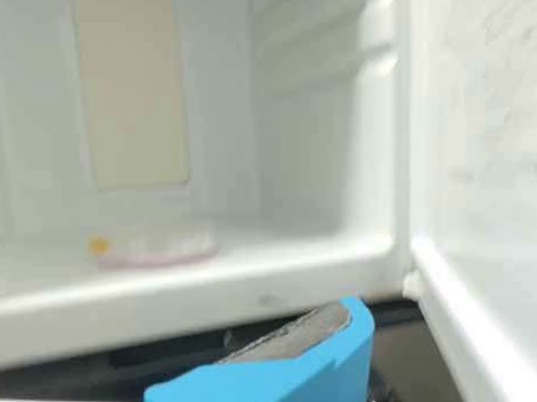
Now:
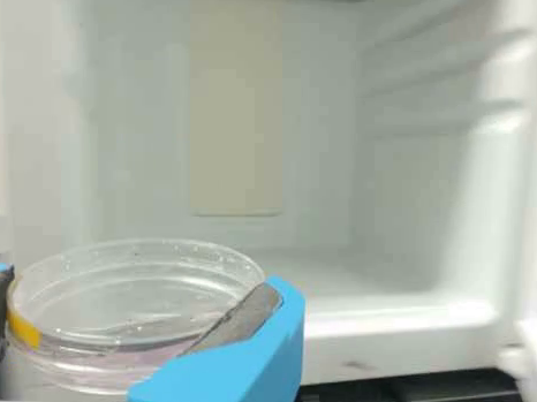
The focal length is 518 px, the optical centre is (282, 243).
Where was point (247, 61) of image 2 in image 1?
[137, 28]
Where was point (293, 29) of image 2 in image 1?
out of view
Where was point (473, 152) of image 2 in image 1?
[359, 97]
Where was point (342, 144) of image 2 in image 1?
[243, 107]
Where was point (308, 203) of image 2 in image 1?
[216, 168]
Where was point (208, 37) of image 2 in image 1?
[94, 5]
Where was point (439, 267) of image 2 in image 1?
[342, 210]
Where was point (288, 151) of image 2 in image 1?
[190, 117]
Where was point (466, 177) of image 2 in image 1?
[356, 122]
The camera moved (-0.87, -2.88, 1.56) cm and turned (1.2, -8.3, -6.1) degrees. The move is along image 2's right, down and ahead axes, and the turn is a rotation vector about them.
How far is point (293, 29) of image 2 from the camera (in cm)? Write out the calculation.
Same point in image 1: out of view, so can't triangulate
Estimated depth ≈ 50.7 cm
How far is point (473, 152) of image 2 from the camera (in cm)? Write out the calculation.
Same point in image 1: (359, 97)
Lens distortion: small
Without the rotation = (359, 97) rotated by (-1.2, 8.3, 6.1) degrees = (452, 117)
Parallax in y = 117 - 152 = -35 px
Pixels from centre = 117 - 243 = -126 px
Depth = (focal length * move down - pixels from centre * move ahead) / parallax = (518 * (-2.88) - (-126) * 1.56) / (-35) = (-1491.84 - (-196.56)) / (-35) = -1295.28 / (-35) = 37.0 cm
